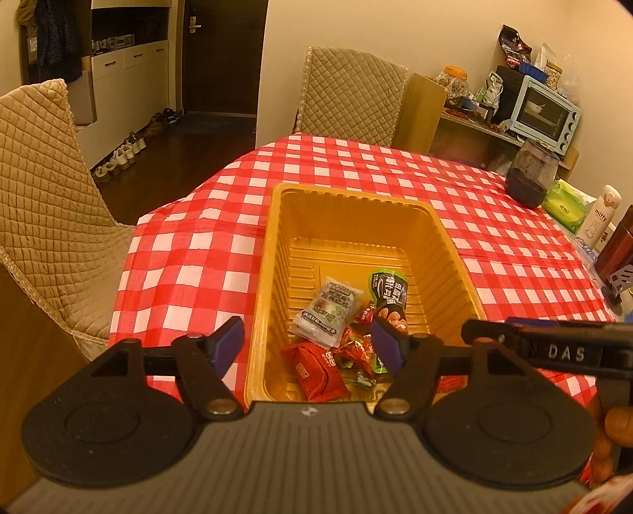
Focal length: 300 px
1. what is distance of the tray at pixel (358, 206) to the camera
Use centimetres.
37.0 centimetres
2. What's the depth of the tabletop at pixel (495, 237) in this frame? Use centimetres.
47.2 centimetres
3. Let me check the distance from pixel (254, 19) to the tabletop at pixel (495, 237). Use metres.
2.897 metres
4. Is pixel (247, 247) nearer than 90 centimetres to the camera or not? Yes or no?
yes
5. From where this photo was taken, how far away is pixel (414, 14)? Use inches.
39.4 inches
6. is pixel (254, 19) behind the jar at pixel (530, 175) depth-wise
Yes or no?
yes
